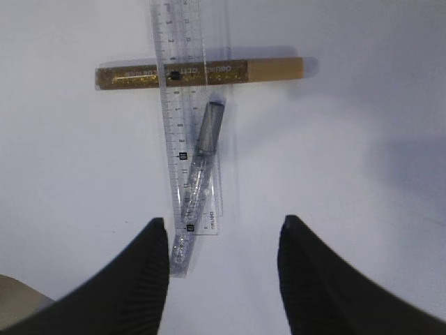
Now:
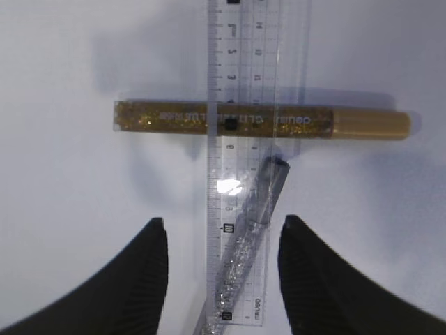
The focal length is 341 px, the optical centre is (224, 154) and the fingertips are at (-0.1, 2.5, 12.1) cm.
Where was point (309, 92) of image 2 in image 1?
[233, 50]
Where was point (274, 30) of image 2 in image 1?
[196, 4]
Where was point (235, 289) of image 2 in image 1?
[194, 205]
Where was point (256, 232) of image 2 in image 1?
[205, 158]
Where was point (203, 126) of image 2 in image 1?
[156, 80]
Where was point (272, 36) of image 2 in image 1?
[194, 9]
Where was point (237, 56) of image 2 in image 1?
[173, 25]
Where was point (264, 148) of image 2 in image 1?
[200, 91]
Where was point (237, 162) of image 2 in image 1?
[183, 104]
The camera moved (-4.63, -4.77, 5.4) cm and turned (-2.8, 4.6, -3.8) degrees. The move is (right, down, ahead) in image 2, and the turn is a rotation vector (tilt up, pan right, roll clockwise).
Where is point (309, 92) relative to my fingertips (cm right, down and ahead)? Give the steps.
In image 1: (233, 50)
Lens distortion: small
Without the rotation = (233, 50) rotated by (2.8, -4.6, 3.8) degrees = (213, 31)
Disparity in x = 213 - 309 = -96 px
Pixels from centre = 213 - 224 = -11 px
Depth = (focal length * move right - pixels from centre * move ahead) / disparity = (341 * (-4.63) - (-11) * 5.4) / (-96) = (-1578.83 - (-59.4)) / (-96) = -1519.43 / (-96) = 15.8 cm
Right of the camera = (x - centre x) * depth / focal length = (309 - 224) * 15.8 / 341 = 3.9 cm
Down from the camera = (y - centre y) * depth / focal length = (92 - 154) * 15.8 / 341 = -2.9 cm
Offset = (right, down, depth) - fingertips = (3.9, -2.9, 15.8) - (-0.1, 2.5, 12.1) = (4.0, -5.4, 3.7) cm
Would closing now pinch that exact spot? no
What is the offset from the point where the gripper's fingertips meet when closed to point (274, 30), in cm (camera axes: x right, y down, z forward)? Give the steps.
In image 1: (196, 4)
Lens distortion: small
Without the rotation = (196, 4) rotated by (2.8, -4.6, 3.8) degrees = (178, -20)
Disparity in x = 178 - 274 = -96 px
Pixels from centre = 178 - 224 = -46 px
Depth = (focal length * move right - pixels from centre * move ahead) / disparity = (341 * (-4.63) - (-46) * 5.4) / (-96) = (-1578.83 - (-248.4)) / (-96) = -1330.43 / (-96) = 13.9 cm
Right of the camera = (x - centre x) * depth / focal length = (274 - 224) * 13.9 / 341 = 2.0 cm
Down from the camera = (y - centre y) * depth / focal length = (30 - 154) * 13.9 / 341 = -5.1 cm
Offset = (right, down, depth) - fingertips = (2.0, -5.1, 13.9) - (-0.1, 2.5, 12.1) = (2.1, -7.6, 1.8) cm
Would closing now pinch that exact spot? no
